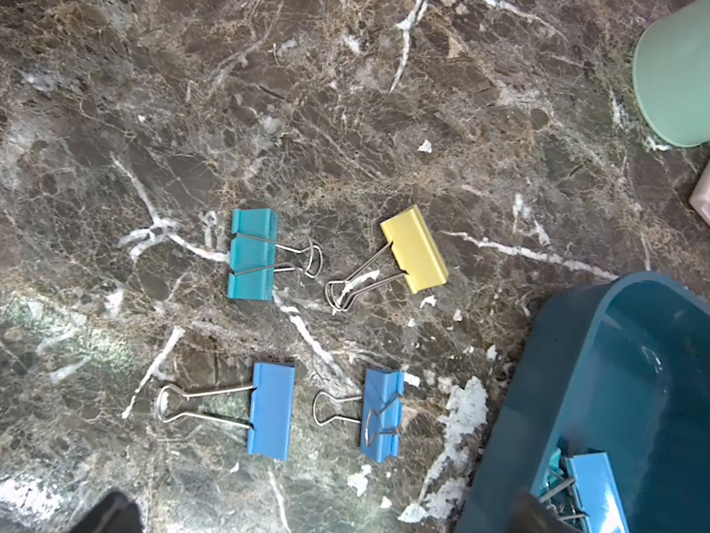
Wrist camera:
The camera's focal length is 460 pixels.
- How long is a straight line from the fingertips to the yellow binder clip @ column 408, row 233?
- About 22.0 cm.
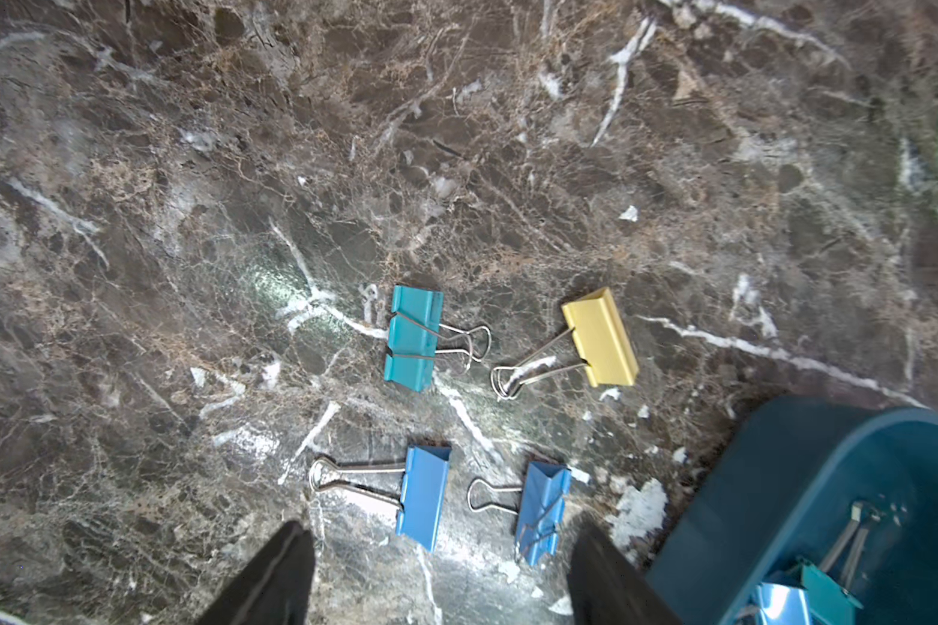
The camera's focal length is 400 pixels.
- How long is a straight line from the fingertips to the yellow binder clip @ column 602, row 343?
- About 16.3 cm.
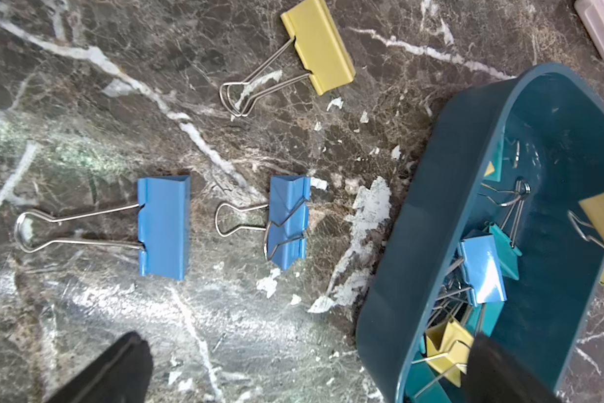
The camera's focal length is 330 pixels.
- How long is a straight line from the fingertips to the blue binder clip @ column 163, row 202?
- About 11.3 cm.
